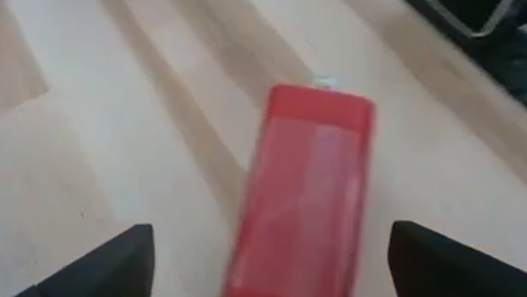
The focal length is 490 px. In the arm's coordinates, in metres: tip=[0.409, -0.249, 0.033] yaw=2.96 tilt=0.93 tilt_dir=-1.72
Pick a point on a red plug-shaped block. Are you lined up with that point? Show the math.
Red plug-shaped block: at (300, 217)
Where the gripper would land if lowered straight down: (278, 243)
Error right in the picture ≈ 0.005 m
Error up in the picture ≈ 0.003 m
Picture right, in the arm's axes = (cos(yaw), sin(yaw)) = (cos(2.96), sin(2.96)) = (-0.984, 0.181)
Picture up, in the arm's axes = (-sin(yaw), cos(yaw)) = (-0.181, -0.984)
Move = error right × picture right + error up × picture up = 0.005 × (-0.984, 0.181) + 0.003 × (-0.181, -0.984) = (-0.005, -0.002) m
New position = tip + move = (0.409, -0.249) + (-0.005, -0.002) = (0.404, -0.251) m
Length of the move = √((-0.005)² + (-0.002)²) = 0.005 m
Lined up (within 0.02 m)? 0.005 < 0.02, so yes
